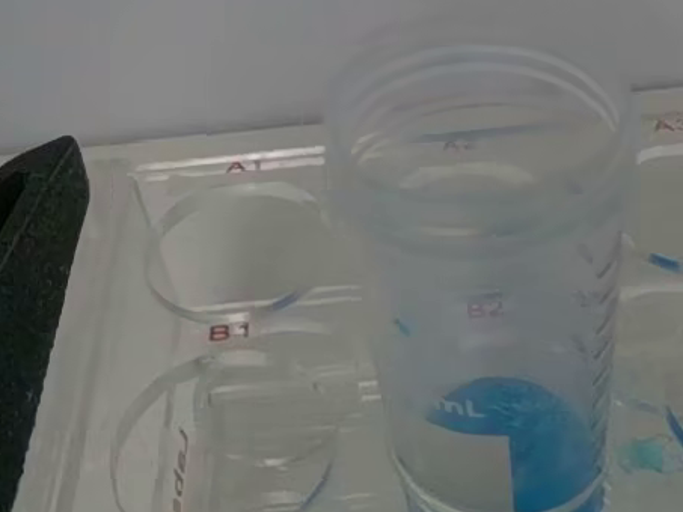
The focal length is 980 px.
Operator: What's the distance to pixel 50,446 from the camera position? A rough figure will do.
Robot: 25 centimeters
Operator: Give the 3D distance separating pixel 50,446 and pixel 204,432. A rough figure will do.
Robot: 5 centimeters
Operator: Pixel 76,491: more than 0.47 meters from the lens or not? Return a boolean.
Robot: false
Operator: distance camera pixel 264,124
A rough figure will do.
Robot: 30 centimeters
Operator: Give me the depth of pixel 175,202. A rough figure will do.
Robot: 28 centimeters
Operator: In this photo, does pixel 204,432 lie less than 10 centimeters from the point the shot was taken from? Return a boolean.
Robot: false
